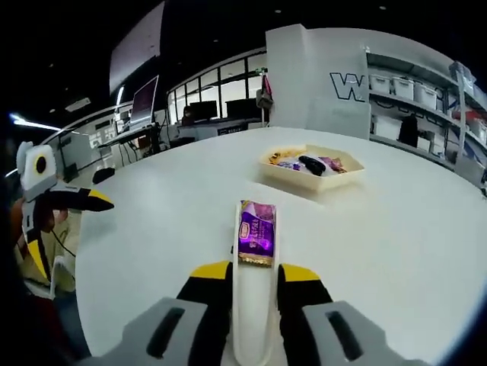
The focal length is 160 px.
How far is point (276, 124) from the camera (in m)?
2.492
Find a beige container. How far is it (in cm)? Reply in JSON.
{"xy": [316, 183], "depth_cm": 20.9}
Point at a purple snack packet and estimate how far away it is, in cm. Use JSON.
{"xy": [257, 216], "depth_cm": 15.0}
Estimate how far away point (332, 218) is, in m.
0.178
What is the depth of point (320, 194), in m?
0.229
